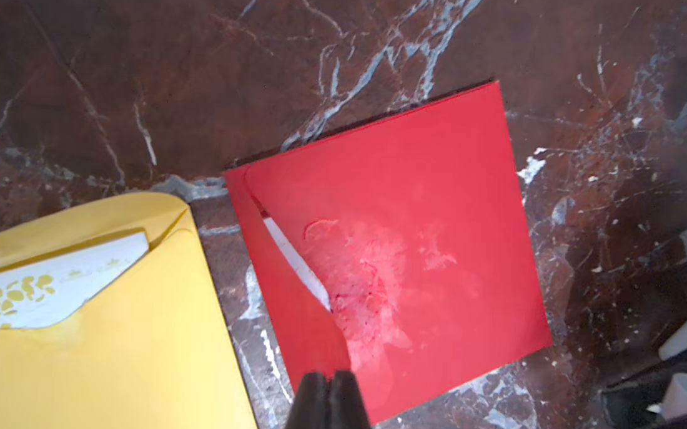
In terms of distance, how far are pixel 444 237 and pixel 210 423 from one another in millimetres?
112

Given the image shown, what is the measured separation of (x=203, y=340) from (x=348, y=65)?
10.9cm

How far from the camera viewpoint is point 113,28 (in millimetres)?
131

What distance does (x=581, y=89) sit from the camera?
0.172 meters

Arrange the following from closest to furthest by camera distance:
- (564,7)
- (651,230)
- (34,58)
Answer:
(34,58)
(564,7)
(651,230)

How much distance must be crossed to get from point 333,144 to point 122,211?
0.076 m

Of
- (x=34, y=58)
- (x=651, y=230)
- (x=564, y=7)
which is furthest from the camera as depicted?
(x=651, y=230)

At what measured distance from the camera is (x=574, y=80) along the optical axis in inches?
6.69

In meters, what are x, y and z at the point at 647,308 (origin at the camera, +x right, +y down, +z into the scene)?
(0.137, 0.038, 0.203)

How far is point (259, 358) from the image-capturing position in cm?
16.8

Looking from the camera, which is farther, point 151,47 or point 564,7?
point 564,7

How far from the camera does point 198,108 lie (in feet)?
0.467

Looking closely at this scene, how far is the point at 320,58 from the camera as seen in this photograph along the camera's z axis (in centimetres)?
14.7

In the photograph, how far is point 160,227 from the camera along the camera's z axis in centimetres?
14.6

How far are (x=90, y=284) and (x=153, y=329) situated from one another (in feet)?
0.087

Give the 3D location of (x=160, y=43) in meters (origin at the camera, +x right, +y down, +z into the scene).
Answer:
(-0.063, -0.055, 0.135)

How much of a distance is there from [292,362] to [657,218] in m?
0.169

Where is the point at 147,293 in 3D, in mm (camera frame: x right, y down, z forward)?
(-69, 25, 150)

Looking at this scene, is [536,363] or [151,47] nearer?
[151,47]

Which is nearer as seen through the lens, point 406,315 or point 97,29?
point 97,29

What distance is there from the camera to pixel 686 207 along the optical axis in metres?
0.196

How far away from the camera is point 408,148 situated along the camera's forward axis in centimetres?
15.9
